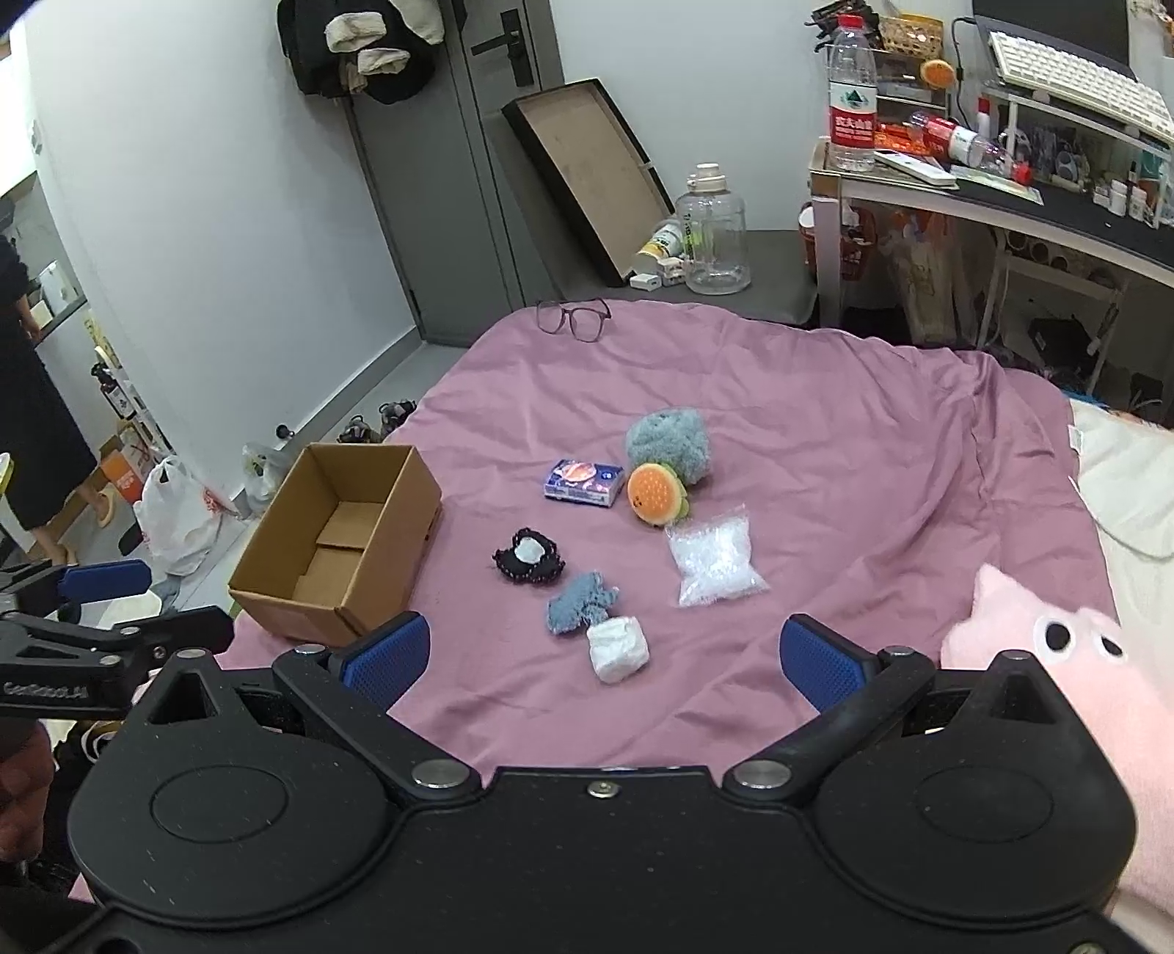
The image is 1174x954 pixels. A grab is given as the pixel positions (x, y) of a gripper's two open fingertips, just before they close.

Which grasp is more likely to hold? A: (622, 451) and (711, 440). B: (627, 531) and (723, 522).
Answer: A

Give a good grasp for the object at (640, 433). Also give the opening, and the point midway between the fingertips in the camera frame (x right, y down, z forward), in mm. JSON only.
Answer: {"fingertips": [[622, 456], [712, 443]], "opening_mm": 90, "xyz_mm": [65, -34, 541]}

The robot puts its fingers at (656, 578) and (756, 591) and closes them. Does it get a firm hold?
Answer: No

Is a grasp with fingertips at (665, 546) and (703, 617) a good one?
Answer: No

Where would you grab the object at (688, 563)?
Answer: [[661, 550], [758, 555]]

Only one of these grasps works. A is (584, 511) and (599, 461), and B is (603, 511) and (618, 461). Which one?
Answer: A

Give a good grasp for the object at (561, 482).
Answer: [[578, 510], [603, 460]]

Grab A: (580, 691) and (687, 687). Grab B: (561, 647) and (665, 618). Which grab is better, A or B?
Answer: B

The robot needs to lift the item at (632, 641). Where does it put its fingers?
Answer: [[562, 649], [645, 596]]

